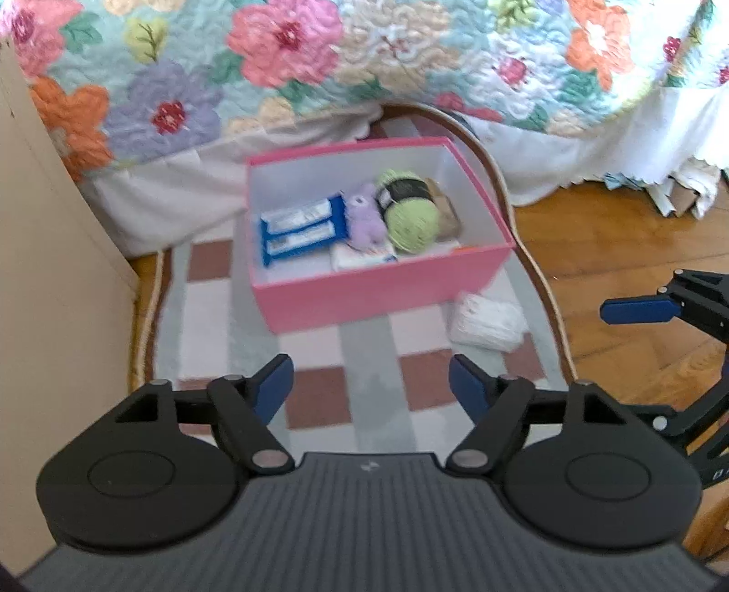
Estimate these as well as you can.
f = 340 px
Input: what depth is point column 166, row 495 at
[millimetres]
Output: around 44 mm
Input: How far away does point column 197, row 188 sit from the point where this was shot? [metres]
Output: around 0.423 m
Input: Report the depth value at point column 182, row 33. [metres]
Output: around 0.279 m
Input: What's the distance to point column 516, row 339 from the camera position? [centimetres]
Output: around 38.5 cm
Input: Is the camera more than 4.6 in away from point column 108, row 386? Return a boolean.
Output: true
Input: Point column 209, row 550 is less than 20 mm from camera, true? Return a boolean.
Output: false
